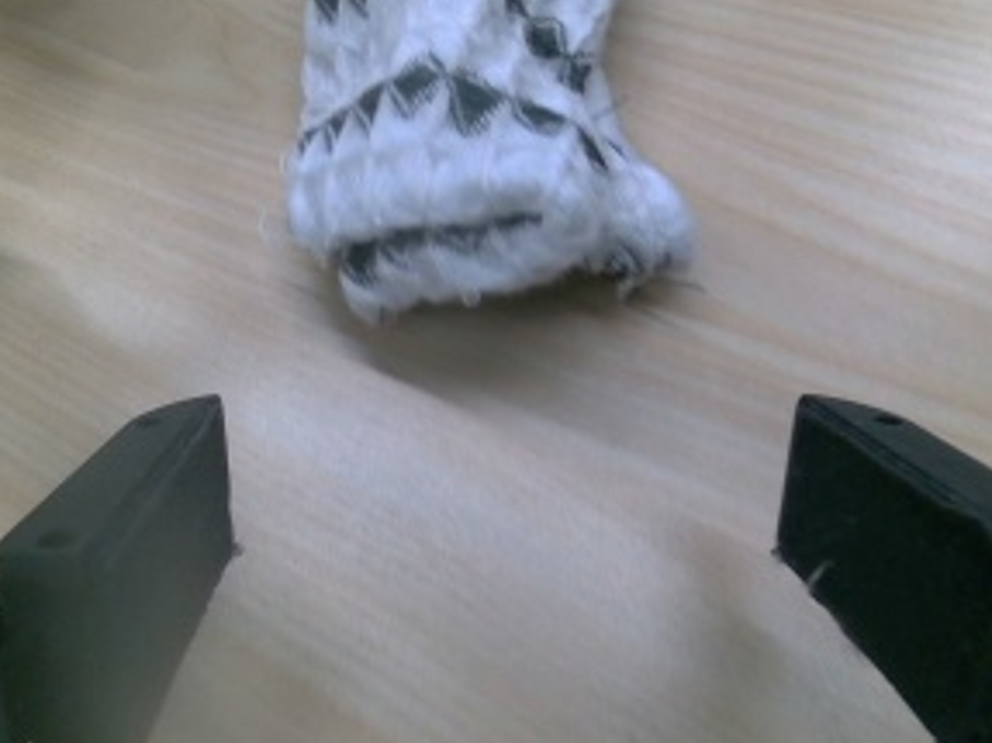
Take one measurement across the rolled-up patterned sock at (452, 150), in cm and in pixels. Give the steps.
True size ≈ 6.6 cm
Edge pixels: (292, 150), (634, 150)
Size in pixels = 634 - 292 = 342 px
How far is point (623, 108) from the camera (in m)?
0.17
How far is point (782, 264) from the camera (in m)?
0.15
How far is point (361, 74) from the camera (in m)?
0.15
